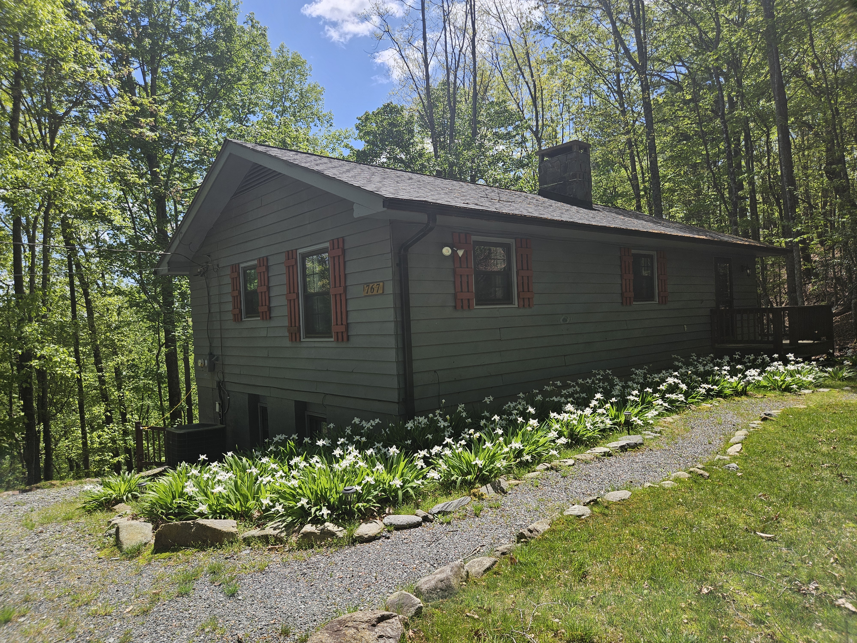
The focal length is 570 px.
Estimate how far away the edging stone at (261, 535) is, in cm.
438.1
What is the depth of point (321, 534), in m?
4.247
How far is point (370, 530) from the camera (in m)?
4.228
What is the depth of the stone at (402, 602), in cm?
295.5
